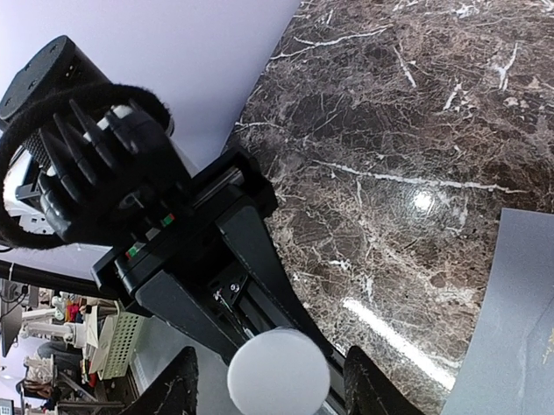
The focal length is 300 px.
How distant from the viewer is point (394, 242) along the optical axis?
30.2cm

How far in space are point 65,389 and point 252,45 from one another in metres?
3.681

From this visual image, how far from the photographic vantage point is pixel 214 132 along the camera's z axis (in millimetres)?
623

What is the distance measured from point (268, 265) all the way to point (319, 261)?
0.829 feet

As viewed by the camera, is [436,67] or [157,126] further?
[436,67]

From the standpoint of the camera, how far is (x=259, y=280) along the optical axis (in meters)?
0.124

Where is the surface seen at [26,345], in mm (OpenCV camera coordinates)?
(-2970, 1648, 2442)

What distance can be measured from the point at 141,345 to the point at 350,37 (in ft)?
2.767

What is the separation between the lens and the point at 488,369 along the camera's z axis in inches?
7.54

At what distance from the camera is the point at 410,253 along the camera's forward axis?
286 millimetres

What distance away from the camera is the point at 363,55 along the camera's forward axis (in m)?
0.400

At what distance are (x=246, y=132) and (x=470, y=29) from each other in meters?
0.428

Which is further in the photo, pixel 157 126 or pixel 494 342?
pixel 494 342

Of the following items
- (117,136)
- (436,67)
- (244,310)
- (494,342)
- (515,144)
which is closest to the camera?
(117,136)

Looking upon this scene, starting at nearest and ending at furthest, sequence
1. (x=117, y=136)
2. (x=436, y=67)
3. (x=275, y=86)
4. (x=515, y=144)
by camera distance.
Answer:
(x=117, y=136), (x=515, y=144), (x=436, y=67), (x=275, y=86)

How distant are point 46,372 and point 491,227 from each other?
3707 millimetres

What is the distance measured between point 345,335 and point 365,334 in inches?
0.99

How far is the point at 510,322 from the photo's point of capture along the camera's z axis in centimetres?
19.2

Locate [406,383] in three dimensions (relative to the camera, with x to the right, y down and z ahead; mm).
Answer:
(129, 173, 244)

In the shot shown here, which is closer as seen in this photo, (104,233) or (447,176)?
(104,233)

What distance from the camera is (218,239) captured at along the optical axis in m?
0.138

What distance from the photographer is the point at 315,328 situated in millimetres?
121

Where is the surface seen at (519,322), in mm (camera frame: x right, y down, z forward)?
(208, 98, 186)
